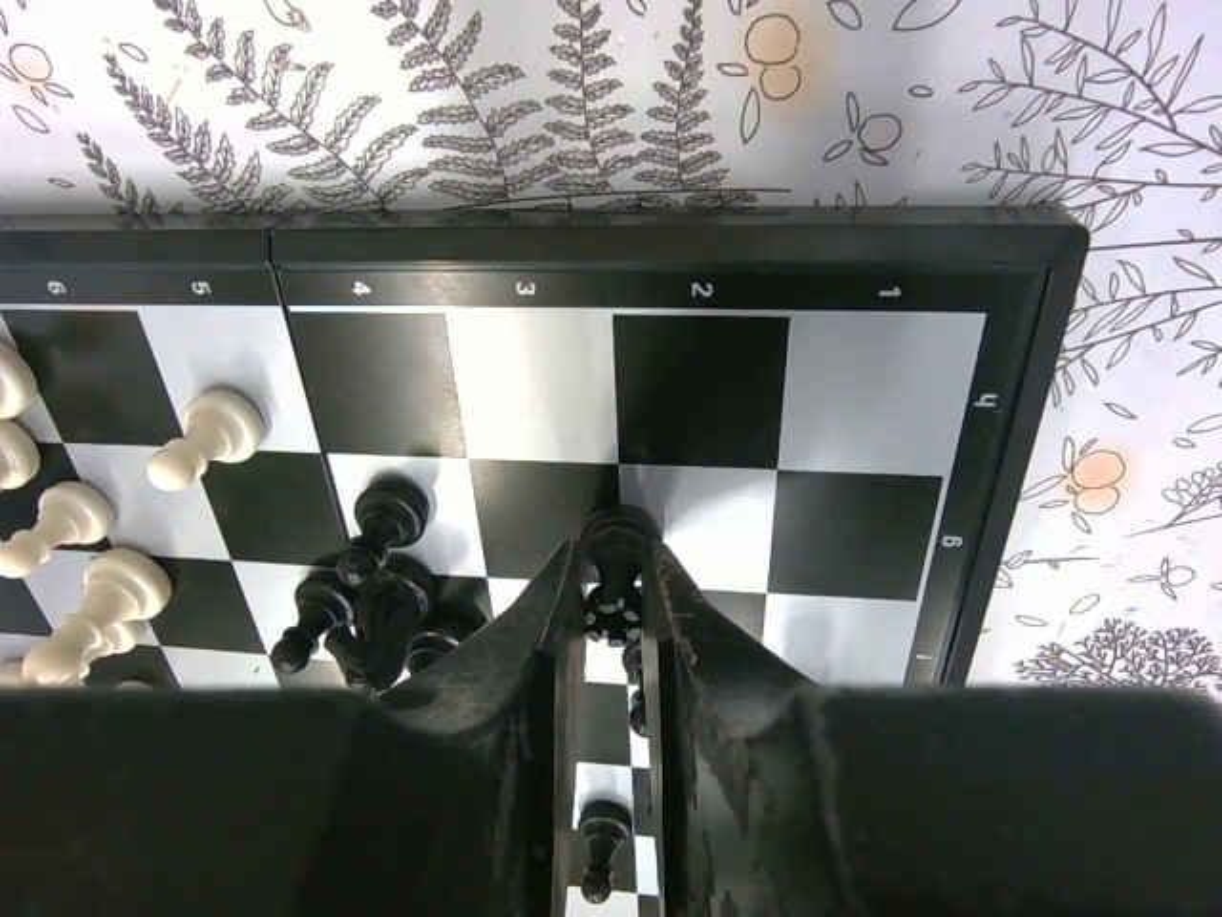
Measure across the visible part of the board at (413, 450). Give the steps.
Real size ≈ 21.2 cm
Edges: (40, 452), (1027, 447)
Size in the image = √((1027 - 40)² + (452 - 447)²) = 987 px
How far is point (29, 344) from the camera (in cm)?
15.5
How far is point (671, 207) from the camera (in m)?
0.140
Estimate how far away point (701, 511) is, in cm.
15.4
